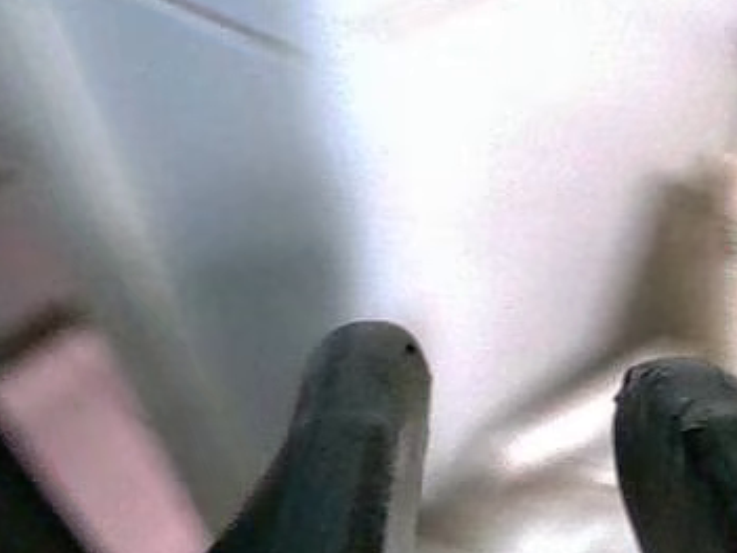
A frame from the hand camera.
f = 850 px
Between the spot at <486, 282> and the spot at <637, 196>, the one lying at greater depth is the spot at <637, 196>.
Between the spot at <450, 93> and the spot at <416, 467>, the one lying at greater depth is the spot at <450, 93>.
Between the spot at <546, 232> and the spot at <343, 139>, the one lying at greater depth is the spot at <546, 232>.
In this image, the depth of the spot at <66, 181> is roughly 11.4 inches.
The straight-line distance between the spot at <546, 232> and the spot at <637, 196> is 2.0 inches.
